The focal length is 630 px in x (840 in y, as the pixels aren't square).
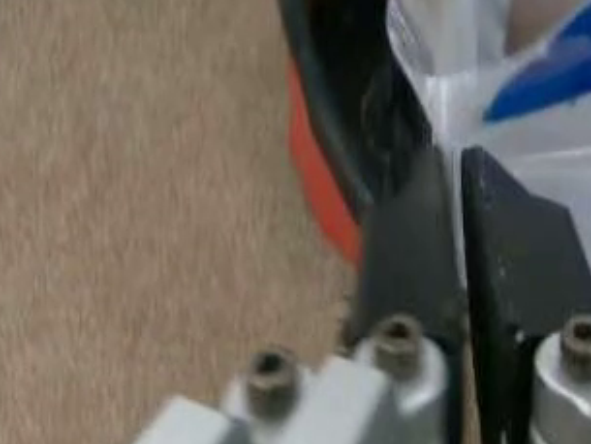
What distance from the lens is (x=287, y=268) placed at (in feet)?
1.671

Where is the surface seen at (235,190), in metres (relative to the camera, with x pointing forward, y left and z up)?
(0.525, 0.046, 0.019)

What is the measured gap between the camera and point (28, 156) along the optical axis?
51.5 centimetres

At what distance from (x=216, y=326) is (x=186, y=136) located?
0.402 ft

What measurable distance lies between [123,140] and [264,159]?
110mm

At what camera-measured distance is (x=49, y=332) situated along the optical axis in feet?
1.567

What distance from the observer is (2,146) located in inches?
20.25

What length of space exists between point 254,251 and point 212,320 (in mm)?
53

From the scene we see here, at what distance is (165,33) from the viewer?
1.826ft

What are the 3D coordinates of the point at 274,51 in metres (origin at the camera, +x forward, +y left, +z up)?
(0.563, 0.017, 0.112)

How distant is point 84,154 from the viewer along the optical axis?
51.9 cm

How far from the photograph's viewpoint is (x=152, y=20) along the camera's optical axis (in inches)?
22.00

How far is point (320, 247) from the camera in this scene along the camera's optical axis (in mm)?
519

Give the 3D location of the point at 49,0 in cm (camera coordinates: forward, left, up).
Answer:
(55.2, 19.9, 13.7)

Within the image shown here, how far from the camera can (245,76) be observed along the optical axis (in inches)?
21.85
